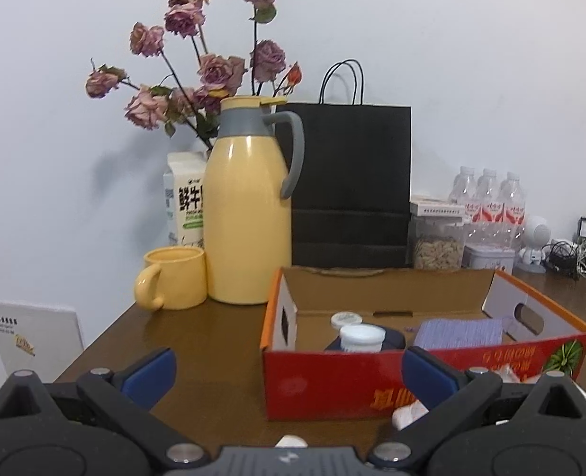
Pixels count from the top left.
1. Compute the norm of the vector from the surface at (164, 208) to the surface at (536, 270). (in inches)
Roughly 34.8 inches.
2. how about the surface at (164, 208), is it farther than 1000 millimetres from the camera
No.
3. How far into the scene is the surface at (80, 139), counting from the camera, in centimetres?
It's 73.9 centimetres away.
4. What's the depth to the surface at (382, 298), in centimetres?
The depth is 47.8 centimetres.
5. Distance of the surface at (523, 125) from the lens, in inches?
Approximately 27.5 inches.
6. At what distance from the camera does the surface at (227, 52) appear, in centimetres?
69.5 centimetres from the camera.
